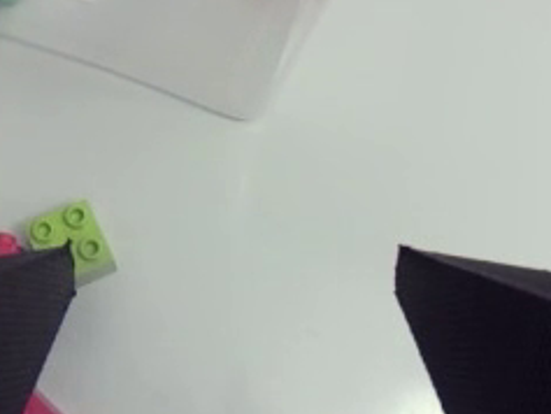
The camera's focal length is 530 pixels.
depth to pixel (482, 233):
28cm
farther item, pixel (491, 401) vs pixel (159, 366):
pixel (159, 366)
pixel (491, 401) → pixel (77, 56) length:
26cm
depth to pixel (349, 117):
29cm
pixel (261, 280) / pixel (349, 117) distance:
11cm
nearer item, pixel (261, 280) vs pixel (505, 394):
pixel (505, 394)
